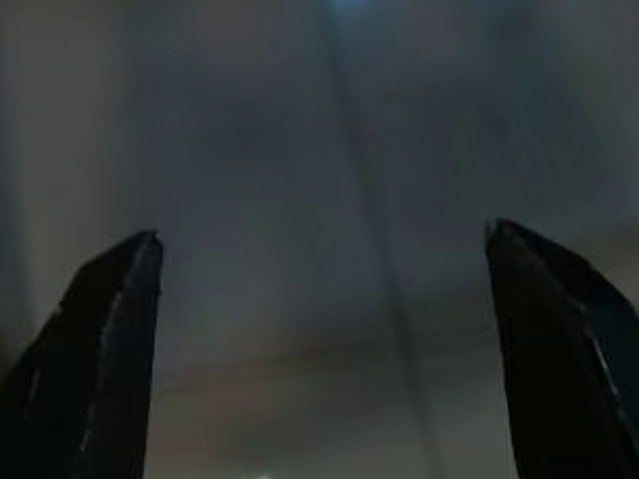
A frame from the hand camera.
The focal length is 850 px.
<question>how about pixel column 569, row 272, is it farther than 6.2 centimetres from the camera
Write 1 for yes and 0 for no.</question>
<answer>1</answer>
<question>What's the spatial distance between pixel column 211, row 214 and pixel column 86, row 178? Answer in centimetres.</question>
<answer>Pixel column 211, row 214 and pixel column 86, row 178 sit about 14.1 centimetres from each other.</answer>
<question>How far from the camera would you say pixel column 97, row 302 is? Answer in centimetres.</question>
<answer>The distance from the camera to pixel column 97, row 302 is 9.2 centimetres.</answer>
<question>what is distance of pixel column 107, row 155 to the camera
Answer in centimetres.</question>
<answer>Along the camera's viewing axis, pixel column 107, row 155 is 91.3 centimetres out.</answer>
